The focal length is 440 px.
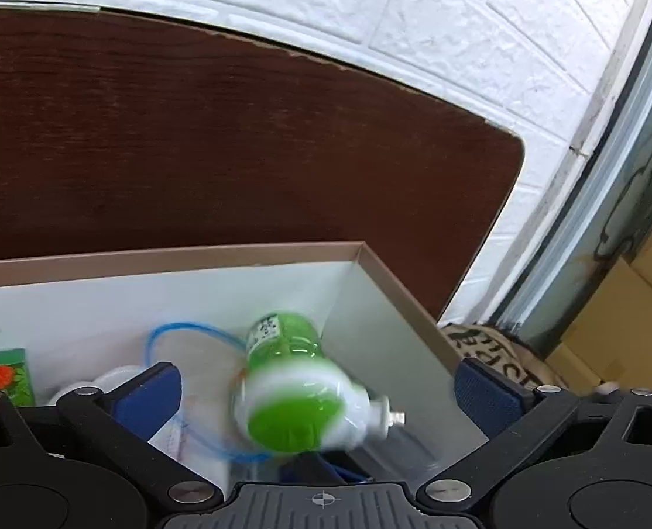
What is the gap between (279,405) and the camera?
19.4 centimetres

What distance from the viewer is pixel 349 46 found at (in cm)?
25.2

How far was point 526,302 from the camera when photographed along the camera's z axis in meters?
0.693

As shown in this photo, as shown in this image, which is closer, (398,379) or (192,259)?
(192,259)

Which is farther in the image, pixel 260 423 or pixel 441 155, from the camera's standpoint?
pixel 441 155

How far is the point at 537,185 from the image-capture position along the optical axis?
51.8 cm

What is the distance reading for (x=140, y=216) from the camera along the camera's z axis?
0.207 m

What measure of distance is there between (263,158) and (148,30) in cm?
9.3

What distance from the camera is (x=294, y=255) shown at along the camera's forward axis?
26.8 cm

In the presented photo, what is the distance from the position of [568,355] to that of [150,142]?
109.7 cm

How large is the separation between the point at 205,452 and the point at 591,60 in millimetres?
557

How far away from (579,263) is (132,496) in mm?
943

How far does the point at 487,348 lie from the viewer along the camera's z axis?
1.543 ft

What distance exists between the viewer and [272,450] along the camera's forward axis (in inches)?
7.89

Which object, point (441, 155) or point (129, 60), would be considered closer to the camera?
point (129, 60)

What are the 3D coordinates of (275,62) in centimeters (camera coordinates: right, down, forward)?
(-2.4, -9.8, 19.6)

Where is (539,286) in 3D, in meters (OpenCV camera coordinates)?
(0.358, 0.037, 0.675)

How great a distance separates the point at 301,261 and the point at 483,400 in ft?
0.563

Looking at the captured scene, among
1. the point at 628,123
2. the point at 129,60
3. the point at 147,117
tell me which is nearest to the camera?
the point at 129,60

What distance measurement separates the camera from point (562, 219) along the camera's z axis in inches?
24.58

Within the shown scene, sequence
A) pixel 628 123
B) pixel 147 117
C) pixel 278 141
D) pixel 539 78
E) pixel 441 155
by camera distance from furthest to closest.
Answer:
pixel 628 123
pixel 539 78
pixel 441 155
pixel 278 141
pixel 147 117

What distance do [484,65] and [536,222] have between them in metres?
0.303

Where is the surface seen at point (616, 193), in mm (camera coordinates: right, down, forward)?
(552, -134, 693)
